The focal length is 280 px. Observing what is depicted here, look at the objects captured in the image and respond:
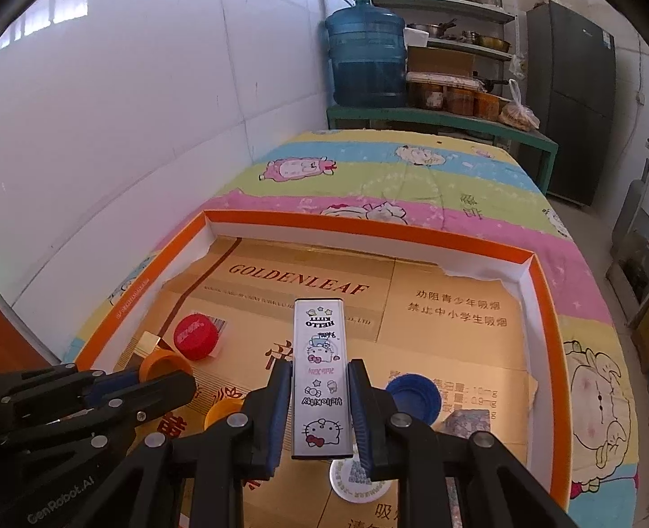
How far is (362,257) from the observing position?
223mm

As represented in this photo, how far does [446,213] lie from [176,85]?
14.79 inches

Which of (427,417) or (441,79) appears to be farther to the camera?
(441,79)

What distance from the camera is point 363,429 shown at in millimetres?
75

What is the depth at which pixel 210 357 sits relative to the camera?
0.520 feet

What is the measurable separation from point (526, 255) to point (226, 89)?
18.37 inches

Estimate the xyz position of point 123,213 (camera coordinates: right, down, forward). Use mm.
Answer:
(-222, -64, 244)

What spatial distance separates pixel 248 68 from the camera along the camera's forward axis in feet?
1.34

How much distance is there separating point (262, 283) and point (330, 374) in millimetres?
114

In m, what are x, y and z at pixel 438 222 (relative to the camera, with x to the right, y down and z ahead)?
(0.116, -0.045, 0.264)

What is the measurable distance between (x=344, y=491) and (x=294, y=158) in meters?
0.47

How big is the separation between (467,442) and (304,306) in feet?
0.32

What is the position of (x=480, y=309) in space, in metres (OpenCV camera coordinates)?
(0.111, 0.029, 0.171)

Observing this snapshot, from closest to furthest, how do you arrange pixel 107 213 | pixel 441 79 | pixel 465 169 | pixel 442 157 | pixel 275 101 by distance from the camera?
pixel 107 213
pixel 465 169
pixel 442 157
pixel 275 101
pixel 441 79

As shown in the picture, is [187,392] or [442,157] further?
[442,157]

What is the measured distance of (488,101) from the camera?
70.8 centimetres

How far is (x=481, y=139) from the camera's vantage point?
4.193 feet

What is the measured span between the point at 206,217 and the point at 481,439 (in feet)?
0.91

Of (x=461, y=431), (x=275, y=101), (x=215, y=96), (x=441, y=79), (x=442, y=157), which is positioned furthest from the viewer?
(x=441, y=79)

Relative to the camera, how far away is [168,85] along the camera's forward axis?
0.853 ft

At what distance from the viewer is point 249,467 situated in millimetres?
59

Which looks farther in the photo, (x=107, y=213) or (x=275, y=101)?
(x=275, y=101)

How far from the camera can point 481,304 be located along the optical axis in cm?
17.4
